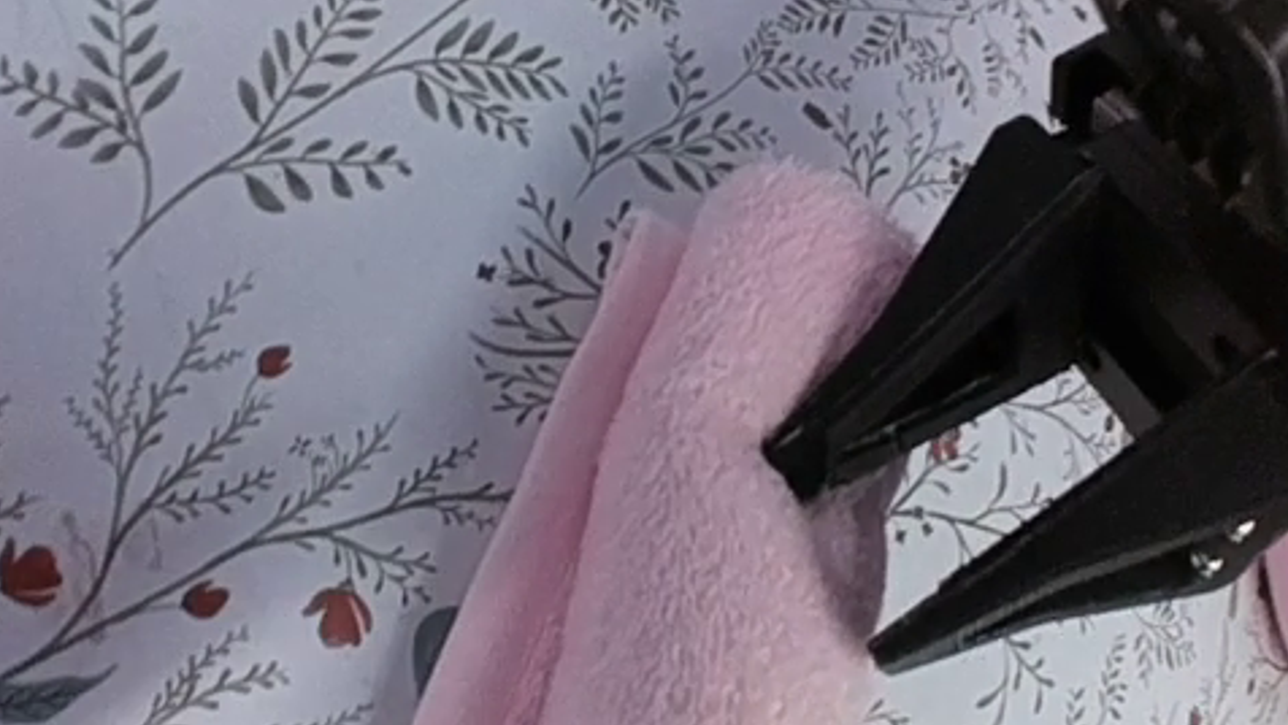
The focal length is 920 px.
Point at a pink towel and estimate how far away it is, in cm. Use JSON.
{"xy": [648, 696], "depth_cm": 12.8}
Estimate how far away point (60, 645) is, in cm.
11.9
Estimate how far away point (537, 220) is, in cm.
19.3
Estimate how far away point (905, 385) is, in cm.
15.7
